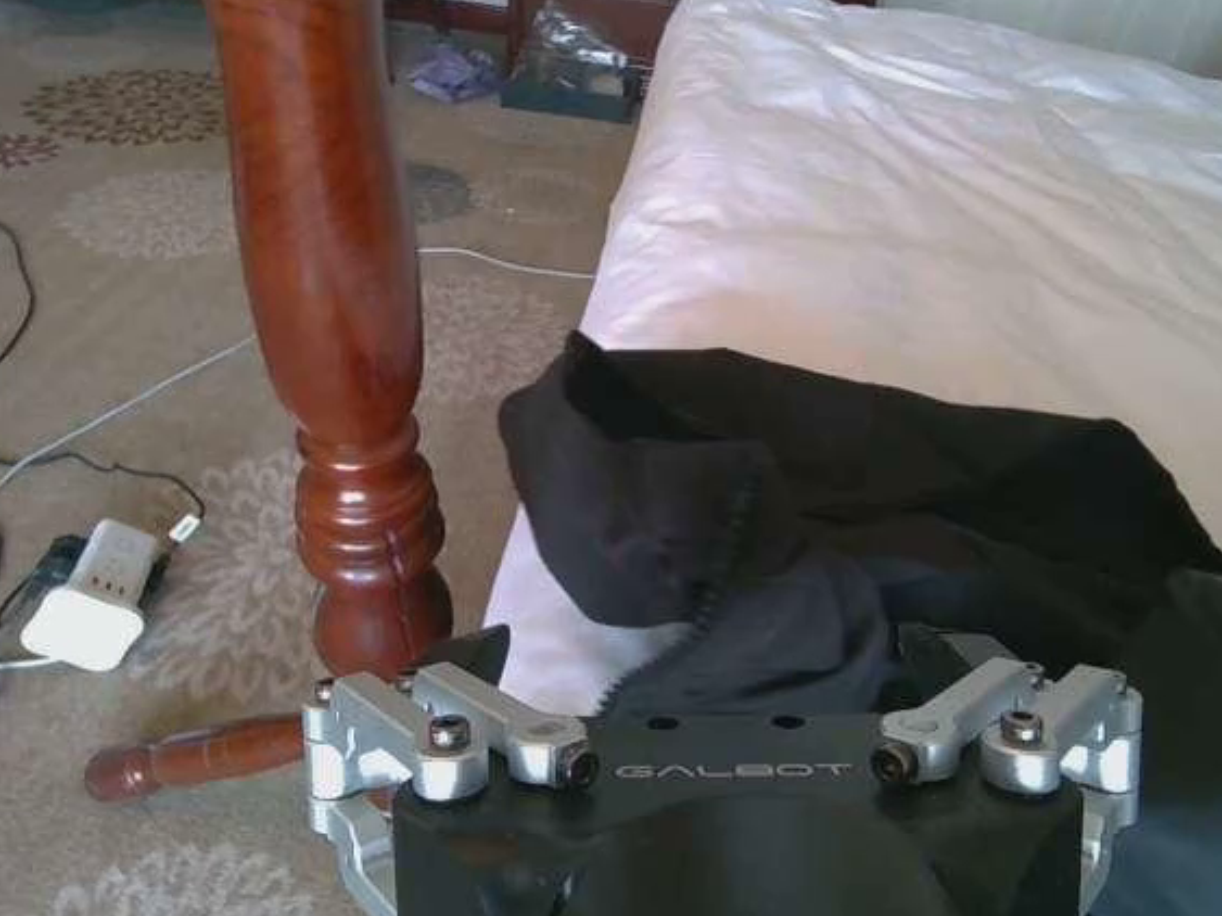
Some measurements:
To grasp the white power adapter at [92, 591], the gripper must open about 9.9 cm.
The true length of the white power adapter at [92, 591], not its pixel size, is 18.3 cm.
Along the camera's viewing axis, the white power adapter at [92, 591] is 95.9 cm out.
